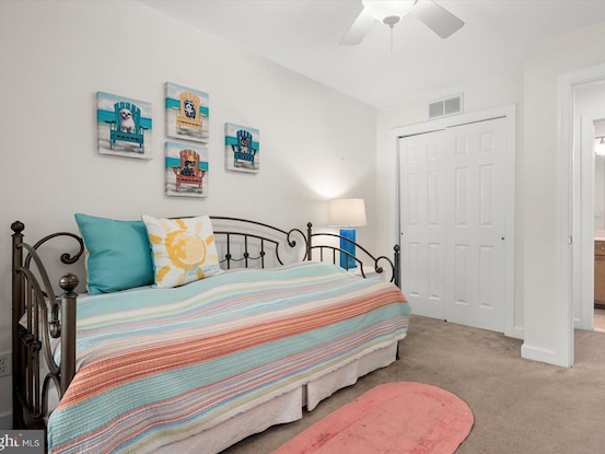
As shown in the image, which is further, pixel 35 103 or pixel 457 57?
pixel 457 57

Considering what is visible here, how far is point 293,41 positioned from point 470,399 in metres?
2.68

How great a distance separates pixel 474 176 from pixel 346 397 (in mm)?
2501

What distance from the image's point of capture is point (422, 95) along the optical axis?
3843 mm

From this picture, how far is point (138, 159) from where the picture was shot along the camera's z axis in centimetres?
234

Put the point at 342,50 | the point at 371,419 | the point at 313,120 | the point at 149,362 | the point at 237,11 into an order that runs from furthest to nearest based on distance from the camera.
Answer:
the point at 313,120 > the point at 342,50 > the point at 237,11 > the point at 371,419 > the point at 149,362

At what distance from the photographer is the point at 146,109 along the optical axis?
2350 millimetres

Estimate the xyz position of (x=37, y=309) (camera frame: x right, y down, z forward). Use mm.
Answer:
(-971, 302, 1390)

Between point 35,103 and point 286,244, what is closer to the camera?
point 35,103

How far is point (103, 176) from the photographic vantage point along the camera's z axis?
2.21 metres

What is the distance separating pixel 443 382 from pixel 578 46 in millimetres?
2490

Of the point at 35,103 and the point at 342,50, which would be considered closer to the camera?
the point at 35,103

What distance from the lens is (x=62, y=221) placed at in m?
2.06

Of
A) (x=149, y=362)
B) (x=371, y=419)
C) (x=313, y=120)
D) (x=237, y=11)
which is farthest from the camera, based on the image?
(x=313, y=120)

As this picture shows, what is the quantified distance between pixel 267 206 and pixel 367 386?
1.61m

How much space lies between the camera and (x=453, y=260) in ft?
12.0

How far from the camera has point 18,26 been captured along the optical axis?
1930 mm

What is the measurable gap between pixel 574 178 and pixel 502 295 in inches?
48.6

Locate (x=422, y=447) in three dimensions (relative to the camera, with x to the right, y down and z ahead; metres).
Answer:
(0.53, 0.97, 1.58)

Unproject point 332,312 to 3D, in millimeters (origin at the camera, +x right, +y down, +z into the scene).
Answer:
(166, 471, 2006)

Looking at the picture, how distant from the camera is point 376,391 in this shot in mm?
2106

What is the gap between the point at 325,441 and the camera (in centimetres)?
163

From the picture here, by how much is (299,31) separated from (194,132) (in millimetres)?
1038
